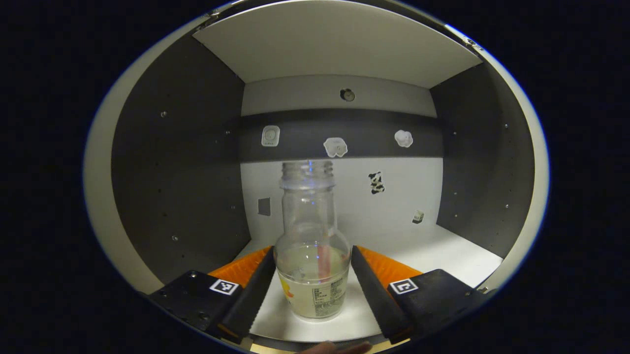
**Question:** Pixel (398, 109) — depth?
**Answer:** 0.31 m

**Question:** As seen in the photo, which lies farther from the camera: pixel (376, 278) or pixel (195, 189)?
**Answer:** pixel (195, 189)

**Question:** what is the distance from camera to pixel (414, 78) minus the distance to pixel (362, 267)
**Answer:** 0.16 m

**Question:** Say the depth of pixel (396, 95).
**Answer:** 0.30 m

